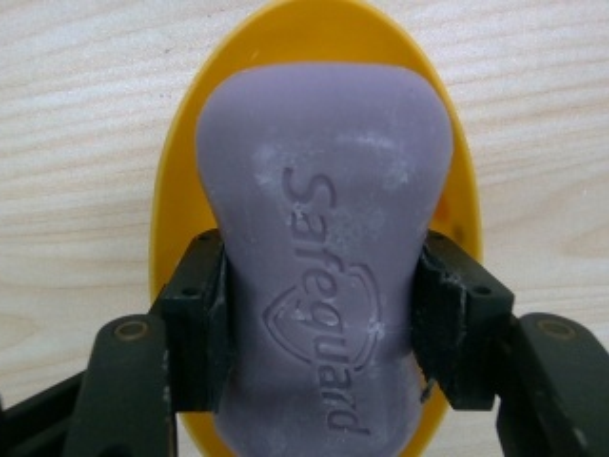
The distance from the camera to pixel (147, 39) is 0.13 meters.
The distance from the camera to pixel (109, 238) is 0.14 meters.
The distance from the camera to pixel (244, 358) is 0.08 meters.
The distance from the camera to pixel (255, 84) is 0.07 meters.
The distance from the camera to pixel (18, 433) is 0.06 meters.
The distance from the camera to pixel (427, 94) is 0.08 meters.
